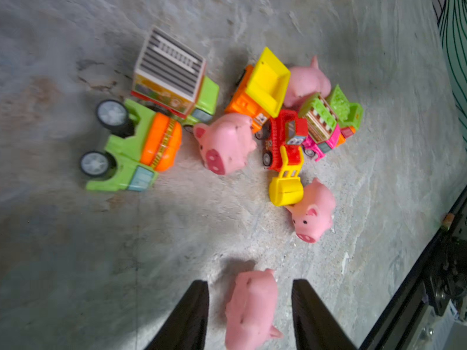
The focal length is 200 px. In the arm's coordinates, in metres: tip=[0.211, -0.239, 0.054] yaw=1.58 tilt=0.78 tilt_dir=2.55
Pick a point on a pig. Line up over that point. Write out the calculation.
Pig: at (251, 306)
Spot straight below the gripper: (215, 265)
Offset right in the image ≈ 0.015 m
Offset up in the image ≈ -0.020 m
Image right, in the arm's axes = (cos(yaw), sin(yaw)) = (cos(1.58), sin(1.58)) = (-0.009, 1.000)
Image up, in the arm's axes = (-sin(yaw), cos(yaw)) = (-1.000, -0.009)
Move = offset right * image right + offset up * image up = 0.015 * (-0.009, 1.000) + (-0.020) * (-1.000, -0.009) = (0.020, 0.015) m
Goal = tip + move = (0.211, -0.239) + (0.020, 0.015) = (0.231, -0.224) m
Distance to move = sqrt(0.020^2 + 0.015^2) = 0.025 m
Lined up before the move (within 0.02 m)? 0.025 >= 0.02, so no
